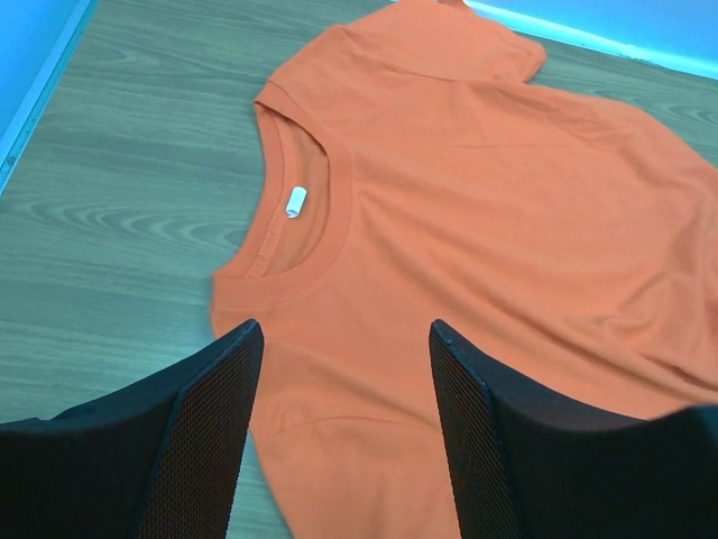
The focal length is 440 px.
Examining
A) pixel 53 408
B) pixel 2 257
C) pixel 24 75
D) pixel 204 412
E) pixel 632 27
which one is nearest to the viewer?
pixel 204 412

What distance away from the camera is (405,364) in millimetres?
329

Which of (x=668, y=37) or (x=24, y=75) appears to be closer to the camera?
(x=24, y=75)

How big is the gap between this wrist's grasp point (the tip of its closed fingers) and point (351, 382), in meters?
0.177

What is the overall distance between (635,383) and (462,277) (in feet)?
0.529

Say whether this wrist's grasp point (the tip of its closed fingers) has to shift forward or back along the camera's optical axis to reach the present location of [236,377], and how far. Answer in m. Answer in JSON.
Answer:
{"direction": "back", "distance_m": 0.032}

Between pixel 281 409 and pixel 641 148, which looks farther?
pixel 641 148

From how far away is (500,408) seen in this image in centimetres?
7.6

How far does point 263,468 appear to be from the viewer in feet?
0.939

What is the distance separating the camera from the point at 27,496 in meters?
0.051

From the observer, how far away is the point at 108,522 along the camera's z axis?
0.064 m

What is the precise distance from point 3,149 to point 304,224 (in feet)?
0.807

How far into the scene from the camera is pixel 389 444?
1.001ft

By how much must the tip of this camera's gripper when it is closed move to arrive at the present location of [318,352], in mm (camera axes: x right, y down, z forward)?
(-26, 38, 173)

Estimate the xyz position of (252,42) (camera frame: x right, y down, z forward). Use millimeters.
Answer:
(-106, -226, 423)

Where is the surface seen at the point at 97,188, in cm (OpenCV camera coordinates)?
(-20.8, -6.8, 34.2)

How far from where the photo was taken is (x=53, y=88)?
370 millimetres

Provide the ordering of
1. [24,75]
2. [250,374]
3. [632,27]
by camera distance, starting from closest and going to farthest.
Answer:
[250,374] → [24,75] → [632,27]

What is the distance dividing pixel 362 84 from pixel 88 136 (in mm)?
246

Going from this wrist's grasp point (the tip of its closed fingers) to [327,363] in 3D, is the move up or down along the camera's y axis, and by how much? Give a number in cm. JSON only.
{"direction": "down", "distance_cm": 4.5}

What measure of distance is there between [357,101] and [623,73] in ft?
1.046

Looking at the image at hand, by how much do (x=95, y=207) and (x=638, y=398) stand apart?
1.481 feet

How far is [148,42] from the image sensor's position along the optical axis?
40.3 centimetres

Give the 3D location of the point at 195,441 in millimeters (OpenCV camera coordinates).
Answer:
(-34, 34, 90)

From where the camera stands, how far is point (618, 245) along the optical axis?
1.320 feet

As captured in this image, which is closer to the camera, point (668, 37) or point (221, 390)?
point (221, 390)

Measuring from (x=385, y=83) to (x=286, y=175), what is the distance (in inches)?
5.77
